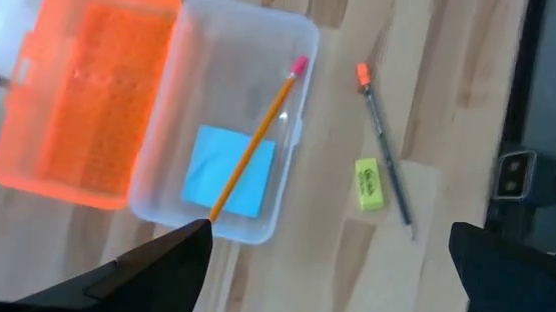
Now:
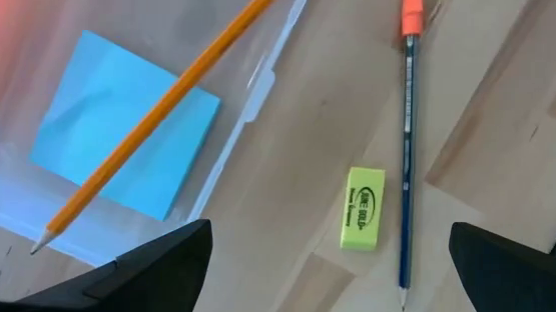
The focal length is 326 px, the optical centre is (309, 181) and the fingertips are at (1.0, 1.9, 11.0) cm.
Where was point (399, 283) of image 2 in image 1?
[405, 222]
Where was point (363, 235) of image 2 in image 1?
[374, 198]
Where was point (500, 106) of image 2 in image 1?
[428, 108]
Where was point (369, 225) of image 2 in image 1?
[375, 191]
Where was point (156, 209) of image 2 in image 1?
[251, 211]
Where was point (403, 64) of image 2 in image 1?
[366, 99]
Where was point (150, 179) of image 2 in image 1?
[247, 193]
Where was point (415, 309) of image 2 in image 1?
[421, 238]
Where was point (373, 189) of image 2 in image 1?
[371, 169]
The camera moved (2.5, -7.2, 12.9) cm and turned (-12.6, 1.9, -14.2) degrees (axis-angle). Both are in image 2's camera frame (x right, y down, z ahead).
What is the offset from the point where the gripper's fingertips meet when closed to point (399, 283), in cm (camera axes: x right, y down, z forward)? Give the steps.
In image 1: (405, 222)
Lens distortion: small
Corrected for the turn = (405, 222) rotated by (12.6, -1.9, 14.2) degrees = (389, 171)
Disparity in y = 171 − 283 = -112 px
Pixels from centre = 171 − 181 = -10 px
Depth = (focal length × move down − pixels from centre × move ahead) ÷ disparity = (326 × (-7.2) − (-10) × 12.9) ÷ (-112) = (-2347.2 − (-129)) ÷ (-112) = -2218.2 ÷ (-112) = 19.8 cm
Right of the camera = (x − centre x) × depth ÷ focal length = (399 − 309) × 19.8 ÷ 326 = 5.5 cm
Down from the camera = (y − centre y) × depth ÷ focal length = (283 − 181) × 19.8 ÷ 326 = 6.2 cm
Offset = (right, down, depth) − fingertips = (5.5, 6.2, 19.8) − (1.0, 1.9, 11.0) = (4.5, 4.3, 8.8) cm
Would closing now pinch that exact spot? no
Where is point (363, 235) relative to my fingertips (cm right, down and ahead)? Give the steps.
In image 1: (374, 198)
Lens distortion: small
Corrected for the turn = (374, 198) rotated by (12.6, -1.9, 14.2) degrees = (366, 141)
Disparity in y = 141 − 235 = -94 px
Pixels from centre = 141 − 181 = -40 px
Depth = (focal length × move down − pixels from centre × move ahead) ÷ disparity = (326 × (-7.2) − (-40) × 12.9) ÷ (-94) = (-2347.2 − (-516)) ÷ (-94) = -1831.2 ÷ (-94) = 19.5 cm
Right of the camera = (x − centre x) × depth ÷ focal length = (363 − 309) × 19.5 ÷ 326 = 3.2 cm
Down from the camera = (y − centre y) × depth ÷ focal length = (235 − 181) × 19.5 ÷ 326 = 3.2 cm
Offset = (right, down, depth) − fingertips = (3.2, 3.2, 19.5) − (1.0, 1.9, 11.0) = (2.2, 1.3, 8.5) cm
Would closing now pinch that exact spot? no
